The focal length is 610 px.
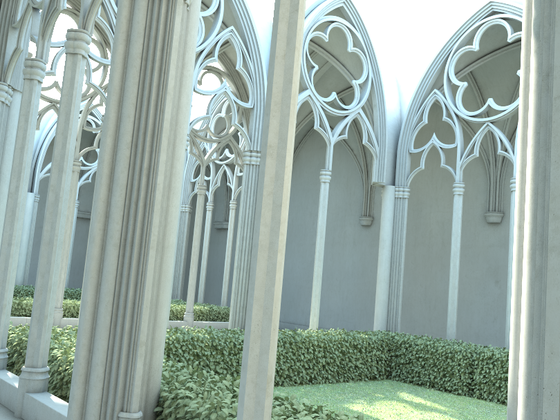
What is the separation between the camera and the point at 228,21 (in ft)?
37.8

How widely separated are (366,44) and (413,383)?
700cm

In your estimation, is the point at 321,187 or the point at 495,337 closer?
the point at 321,187

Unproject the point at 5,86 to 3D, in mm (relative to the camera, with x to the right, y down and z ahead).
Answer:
(-3610, -1626, 8169)

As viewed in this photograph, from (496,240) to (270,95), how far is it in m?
14.2

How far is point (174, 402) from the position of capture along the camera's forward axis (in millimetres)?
4490

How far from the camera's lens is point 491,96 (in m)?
15.8

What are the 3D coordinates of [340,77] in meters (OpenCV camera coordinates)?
(1.68, -3.66, 16.92)

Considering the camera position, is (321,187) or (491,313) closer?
(321,187)

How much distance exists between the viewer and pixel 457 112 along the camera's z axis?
12.6 meters

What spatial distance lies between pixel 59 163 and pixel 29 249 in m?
16.7

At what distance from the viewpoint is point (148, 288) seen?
14.2 ft

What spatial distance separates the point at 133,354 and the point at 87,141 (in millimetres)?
23305

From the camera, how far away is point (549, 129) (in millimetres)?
1872

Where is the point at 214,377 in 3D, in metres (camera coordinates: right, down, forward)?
(-0.57, 1.47, 5.41)

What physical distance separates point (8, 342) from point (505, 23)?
412 inches

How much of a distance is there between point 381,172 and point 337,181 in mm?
8013

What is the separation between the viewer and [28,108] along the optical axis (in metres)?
7.01

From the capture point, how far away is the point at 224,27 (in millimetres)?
11615

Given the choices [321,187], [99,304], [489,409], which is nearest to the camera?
[99,304]

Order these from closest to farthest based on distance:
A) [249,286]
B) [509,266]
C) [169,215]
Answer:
1. [249,286]
2. [169,215]
3. [509,266]

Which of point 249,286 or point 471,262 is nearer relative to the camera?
point 249,286

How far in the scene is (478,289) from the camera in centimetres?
1640
